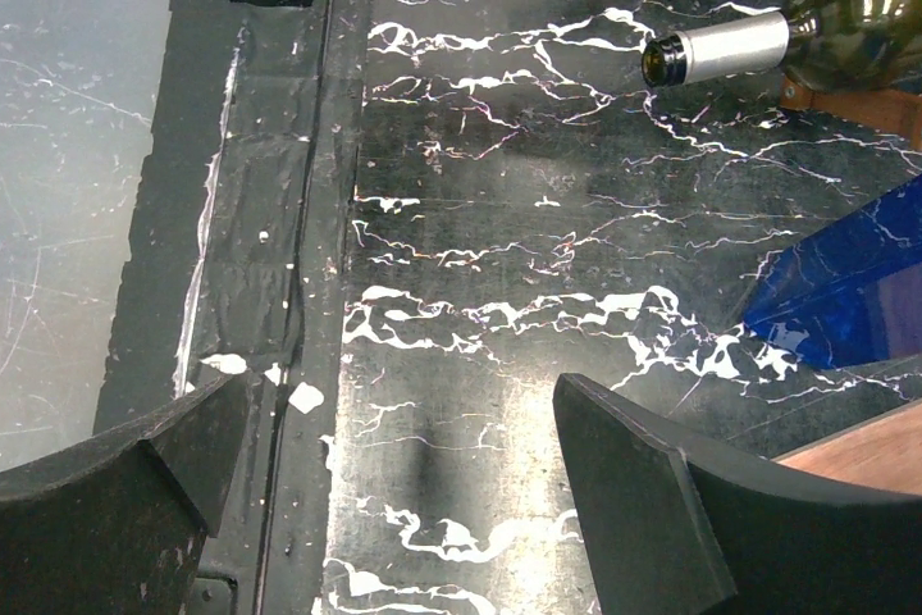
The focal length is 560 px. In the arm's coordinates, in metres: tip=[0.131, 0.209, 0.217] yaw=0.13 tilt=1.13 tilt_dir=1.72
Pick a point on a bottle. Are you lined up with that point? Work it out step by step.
Bottle: at (841, 44)
Where the gripper would land if it went straight down: (412, 426)
Offset right in the image: about 0.233 m
Offset up in the image: about 0.192 m
Image right, in the arm's axes = (cos(yaw), sin(yaw)) = (cos(0.13), sin(0.13)) = (0.992, 0.130)
Image up, in the arm's axes = (-sin(yaw), cos(yaw)) = (-0.130, 0.992)
Move = offset right * image right + offset up * image up = 0.233 * (0.992, 0.130) + 0.192 * (-0.130, 0.992) = (0.206, 0.221) m
Goal = tip + move = (0.131, 0.209) + (0.206, 0.221) = (0.337, 0.430) m
Distance to move = sqrt(0.206^2 + 0.221^2) = 0.302 m
Lined up (within 0.02 m)? 0.302 >= 0.02, so no
